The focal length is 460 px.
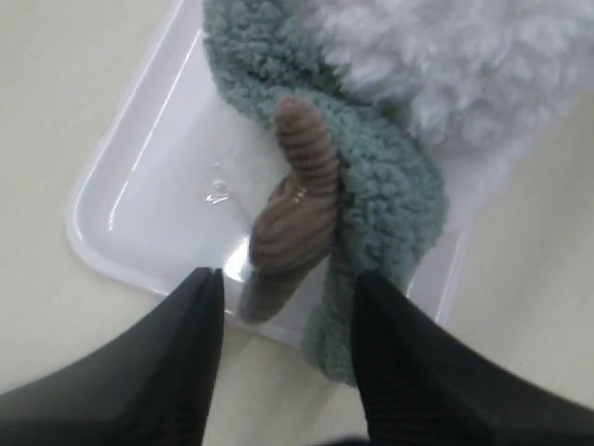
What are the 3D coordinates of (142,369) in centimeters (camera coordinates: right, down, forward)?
(-2.3, 2.5, 6.9)

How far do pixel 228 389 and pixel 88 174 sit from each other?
133 mm

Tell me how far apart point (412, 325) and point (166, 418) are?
47 mm

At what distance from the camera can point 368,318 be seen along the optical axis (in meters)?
0.104

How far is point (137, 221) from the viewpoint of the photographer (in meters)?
0.243

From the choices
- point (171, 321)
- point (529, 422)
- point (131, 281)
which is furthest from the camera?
point (131, 281)

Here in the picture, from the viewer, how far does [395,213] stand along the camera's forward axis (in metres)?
0.115

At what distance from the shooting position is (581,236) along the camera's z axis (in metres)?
0.260

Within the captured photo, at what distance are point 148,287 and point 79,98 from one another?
11.3 centimetres

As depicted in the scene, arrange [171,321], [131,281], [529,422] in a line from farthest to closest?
[131,281] → [171,321] → [529,422]

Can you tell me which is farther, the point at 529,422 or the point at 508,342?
the point at 508,342

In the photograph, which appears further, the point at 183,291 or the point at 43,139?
the point at 43,139

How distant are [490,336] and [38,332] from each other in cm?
23.0

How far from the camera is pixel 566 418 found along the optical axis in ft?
0.186

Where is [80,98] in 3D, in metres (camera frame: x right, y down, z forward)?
(-0.119, -0.058, 0.256)

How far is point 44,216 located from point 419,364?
0.226m

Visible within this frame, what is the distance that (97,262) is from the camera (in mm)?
237

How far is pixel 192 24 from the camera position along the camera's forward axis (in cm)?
26.4

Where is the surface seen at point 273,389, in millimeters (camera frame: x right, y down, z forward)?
(-11, 93, 229)

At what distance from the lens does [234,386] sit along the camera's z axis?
0.744 feet

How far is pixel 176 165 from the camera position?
252 millimetres

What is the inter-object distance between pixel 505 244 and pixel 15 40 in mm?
300

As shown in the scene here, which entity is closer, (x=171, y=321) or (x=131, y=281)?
(x=171, y=321)
